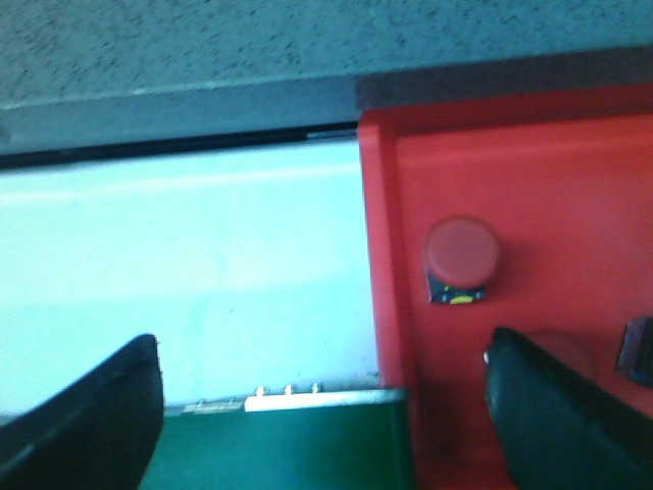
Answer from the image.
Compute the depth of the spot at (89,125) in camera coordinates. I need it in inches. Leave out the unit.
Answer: 11.8
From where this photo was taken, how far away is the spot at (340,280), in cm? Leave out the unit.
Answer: 32.8
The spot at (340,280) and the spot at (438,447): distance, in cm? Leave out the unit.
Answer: 11.4
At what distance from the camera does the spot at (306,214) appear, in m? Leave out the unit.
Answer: 0.343
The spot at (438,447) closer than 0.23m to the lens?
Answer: Nope
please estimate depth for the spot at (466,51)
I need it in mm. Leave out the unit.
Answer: 254
